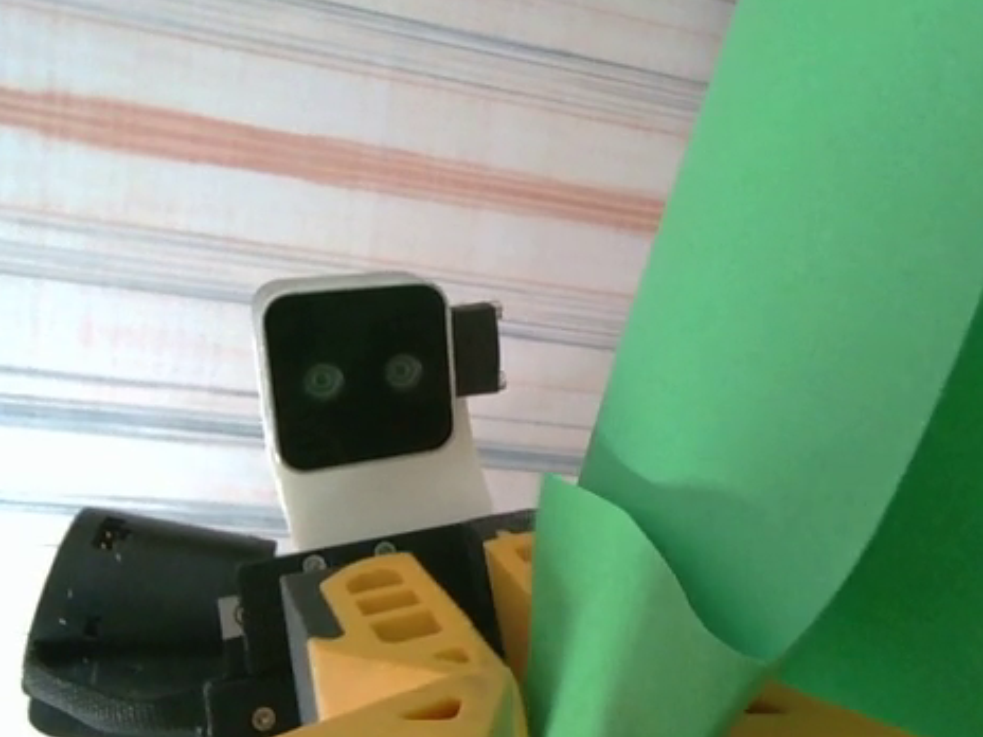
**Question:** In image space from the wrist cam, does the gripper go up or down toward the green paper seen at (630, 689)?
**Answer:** Up

